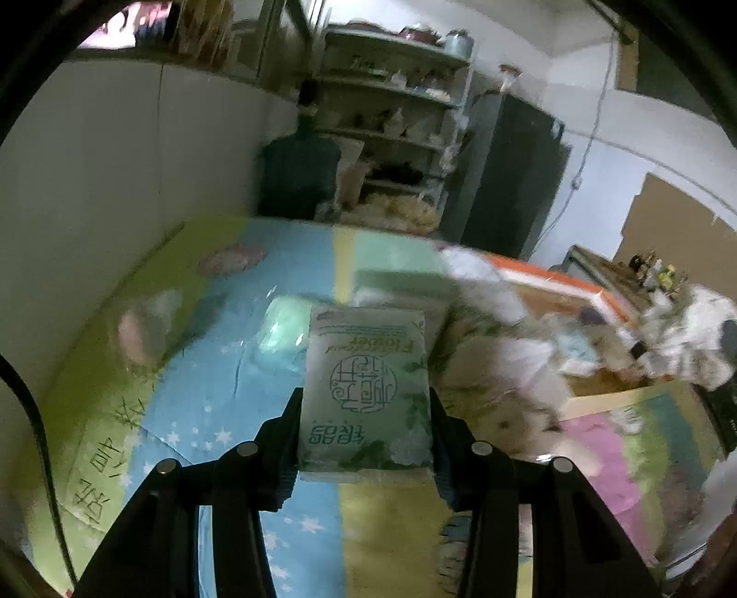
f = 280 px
Check whether point (487,346) lies at a greater depth than point (302,113). Reply YES or NO. Answer: NO.
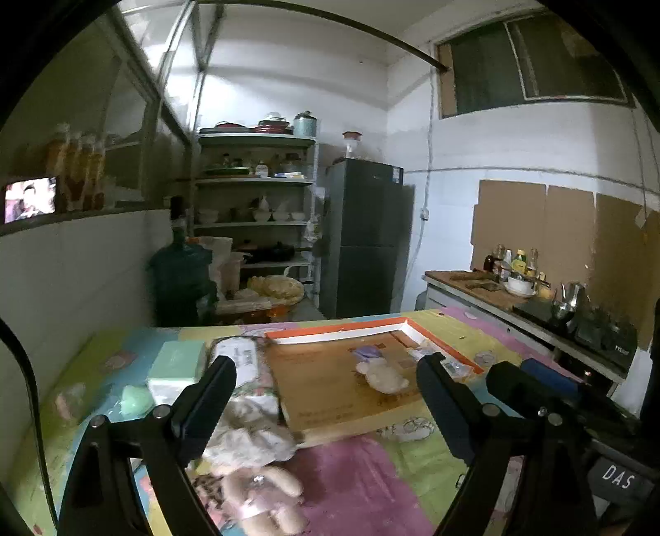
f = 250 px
Check whether point (235,201) lies at a greater depth than point (496,216). Reply YES or NO. Answer: YES.
